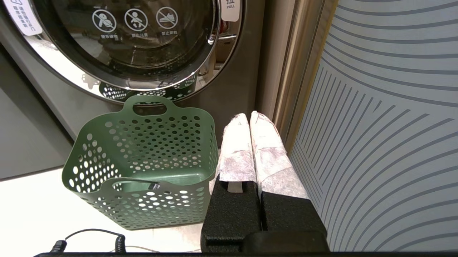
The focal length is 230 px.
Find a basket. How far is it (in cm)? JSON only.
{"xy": [142, 160], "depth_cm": 83.3}
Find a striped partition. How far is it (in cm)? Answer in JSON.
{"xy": [386, 124], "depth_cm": 23.8}
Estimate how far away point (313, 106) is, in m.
0.379
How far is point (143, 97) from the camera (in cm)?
66.3
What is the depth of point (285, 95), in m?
0.418
